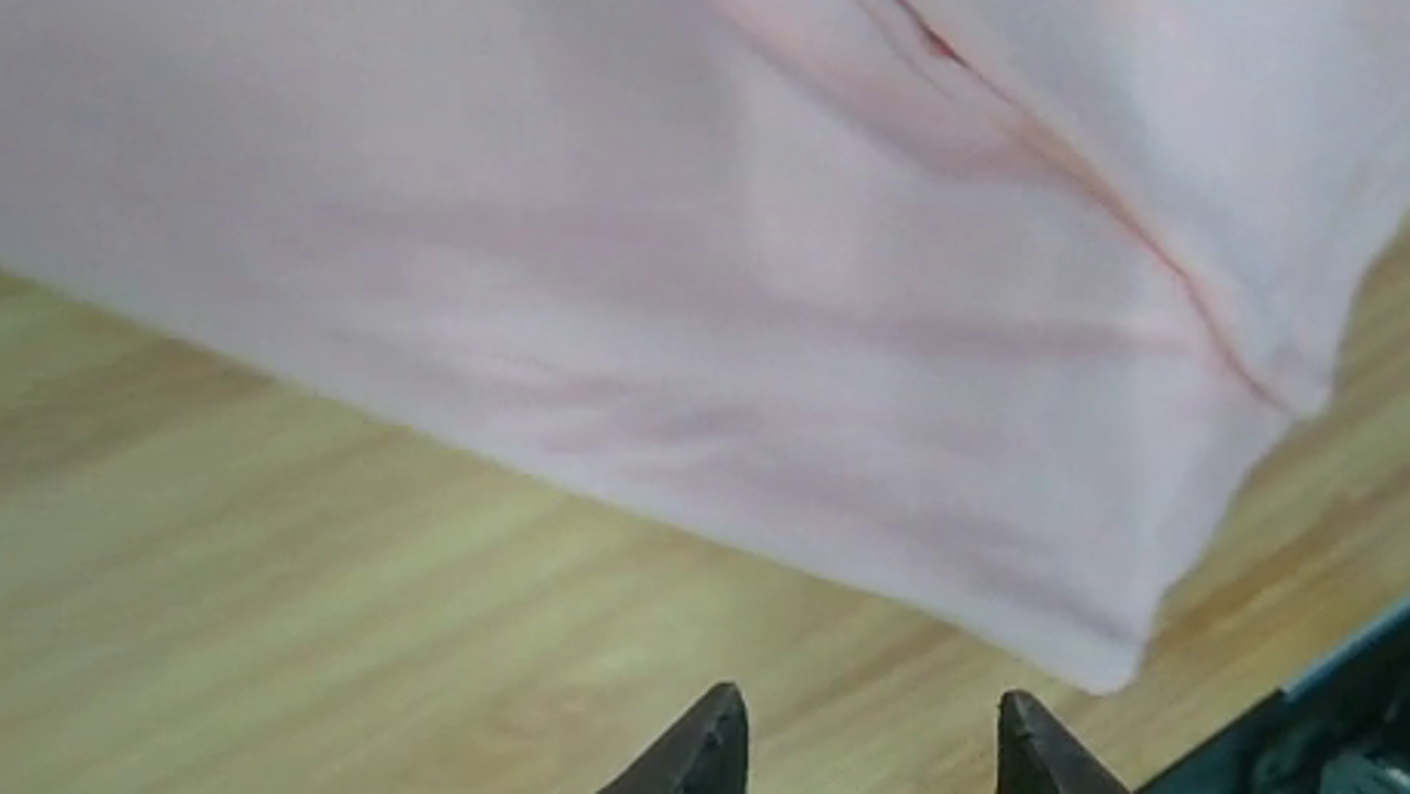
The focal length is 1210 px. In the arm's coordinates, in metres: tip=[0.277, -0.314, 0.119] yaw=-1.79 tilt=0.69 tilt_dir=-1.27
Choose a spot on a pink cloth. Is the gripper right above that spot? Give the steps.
Pink cloth: pixel (888, 195)
Spot straight below the gripper: (534, 422)
Offset right in the image: about 0.080 m
Offset up in the image: about 0.031 m
Image right, in the arm's axes = (cos(yaw), sin(yaw)) = (cos(-1.79), sin(-1.79)) = (-0.217, -0.976)
Image up, in the arm's axes = (-sin(yaw), cos(yaw)) = (0.976, -0.217)
Move = offset right * image right + offset up * image up = 0.080 * (-0.217, -0.976) + 0.031 * (0.976, -0.217) = (0.013, -0.085) m
Target = tip + move = (0.277, -0.314) + (0.013, -0.085) = (0.290, -0.399) m
Distance to move = sqrt(0.013^2 + (-0.085)^2) = 0.086 m
Lined up (within 0.02 m)? 0.086 >= 0.02, so no
